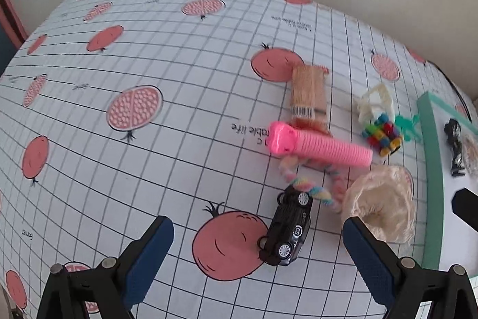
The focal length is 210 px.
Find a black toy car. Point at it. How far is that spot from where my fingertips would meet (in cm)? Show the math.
Where the fingertips would meet: pixel (256, 214), depth ≈ 13.1 cm
Black toy car: pixel (289, 237), depth ≈ 15.3 cm
Ahead = object depth - fingertip depth = 15.3 - 13.1 = 2.2 cm
Right of the fingertips ≈ 2.5 cm
Down from the fingertips ≈ 2.5 cm
Straight-line distance = √(ahead² + right² + down²) = √(2.2² + 2.5² + 2.5²) = 4.2 cm
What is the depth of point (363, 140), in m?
0.227
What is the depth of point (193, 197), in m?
0.183
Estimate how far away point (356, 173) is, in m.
0.212
